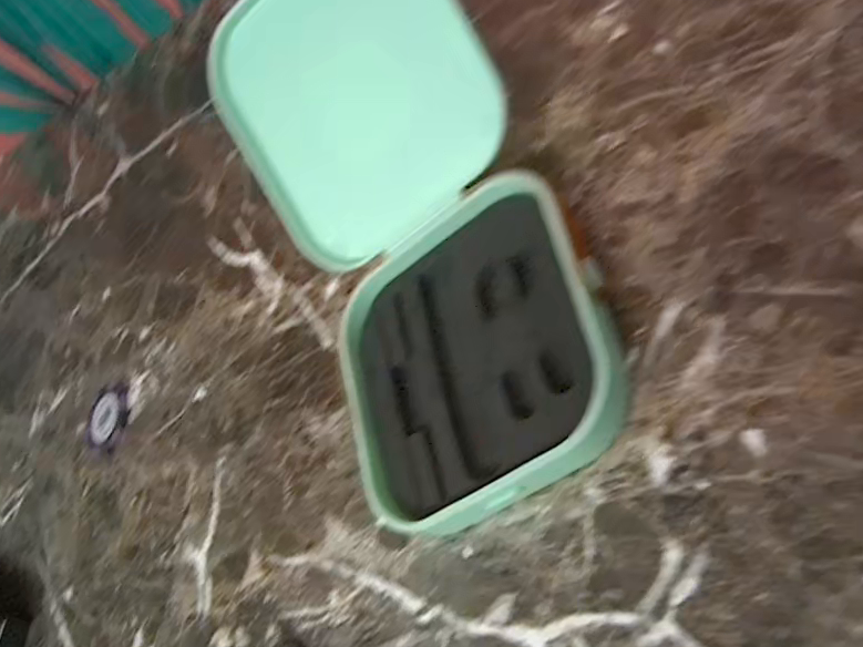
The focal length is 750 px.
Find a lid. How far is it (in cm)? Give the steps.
Position in the image: (356, 81)
Edge pixels: (233, 134), (459, 2)
Size in pixels = sqrt((459 - 233)**2 + (134 - 2)**2) = 262 px
Real size ~ 10.5 cm
Depth = focal length * real size / size in pixels = 750 * 10.5 / 262 = 30.1 cm
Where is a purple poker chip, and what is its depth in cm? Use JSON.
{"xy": [112, 409], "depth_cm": 44.1}
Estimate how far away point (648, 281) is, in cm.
26.0
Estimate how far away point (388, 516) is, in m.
0.281
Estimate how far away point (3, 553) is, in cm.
47.9
